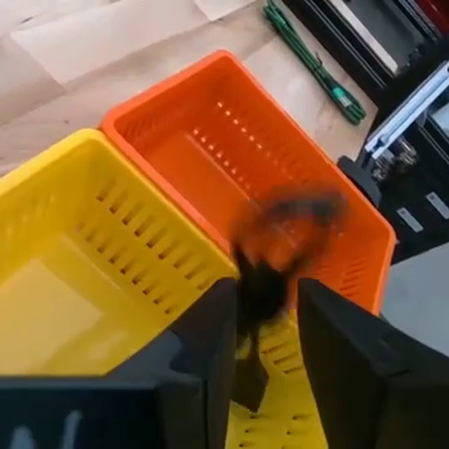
> To grab the yellow basket located at [34, 286], do I steer left or right? Tell me briefly.
From what I can see, left.
> The orange bin located at [206, 132], relative to the gripper: left side or right side? Tell me briefly.
Left, I think.
> Suppose you drive the end effector forward by 36 cm. Would you still come up short of the orange bin located at [206, 132]? (yes/no)
no
> Going by the picture from the wrist, should the gripper shift up or shift down to point at the orange bin located at [206, 132]? Answer in a sentence.
The answer is up.
> Find the depth of the yellow basket located at [34, 286]. Tell me briefly.
About 17.6 cm.
